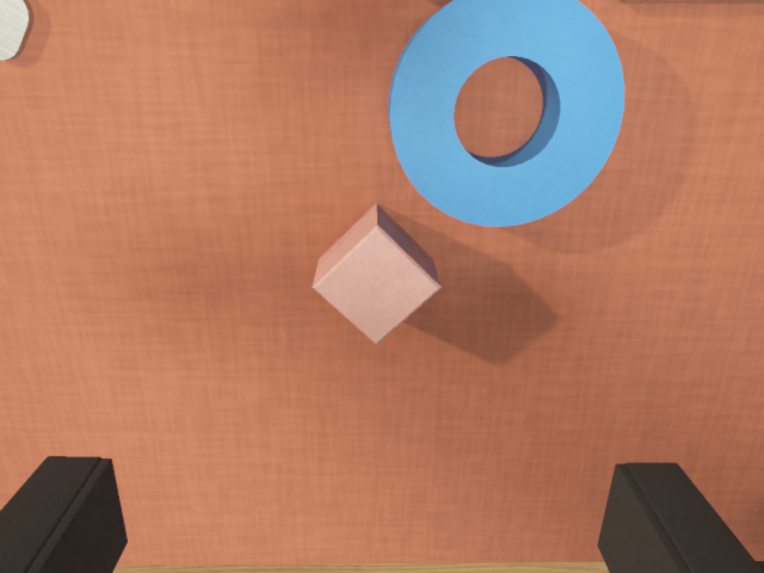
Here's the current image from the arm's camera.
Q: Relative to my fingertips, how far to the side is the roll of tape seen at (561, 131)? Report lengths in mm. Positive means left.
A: -59
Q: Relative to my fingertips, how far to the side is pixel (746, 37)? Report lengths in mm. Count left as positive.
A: -121
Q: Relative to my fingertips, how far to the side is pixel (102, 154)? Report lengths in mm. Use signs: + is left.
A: 89
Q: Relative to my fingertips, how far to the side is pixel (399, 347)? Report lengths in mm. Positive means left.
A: -11
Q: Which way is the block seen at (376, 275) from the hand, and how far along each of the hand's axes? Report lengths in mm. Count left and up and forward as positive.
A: (-2, 8, 88)
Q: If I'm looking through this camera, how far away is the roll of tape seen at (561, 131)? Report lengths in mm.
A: 174
